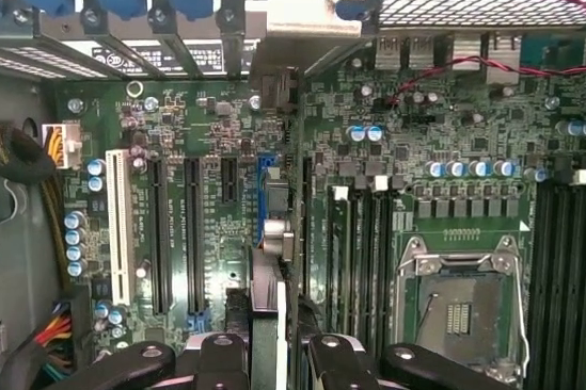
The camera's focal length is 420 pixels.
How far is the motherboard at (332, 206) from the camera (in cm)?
24.5
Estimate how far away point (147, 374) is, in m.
0.091
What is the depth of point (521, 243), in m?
0.249
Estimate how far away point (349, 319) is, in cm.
24.8
